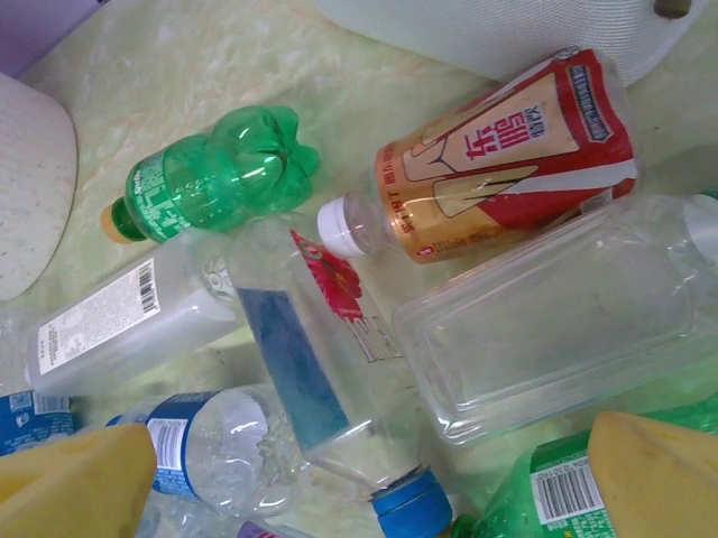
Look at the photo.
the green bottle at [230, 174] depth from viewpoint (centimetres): 23
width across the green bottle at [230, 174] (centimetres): 6
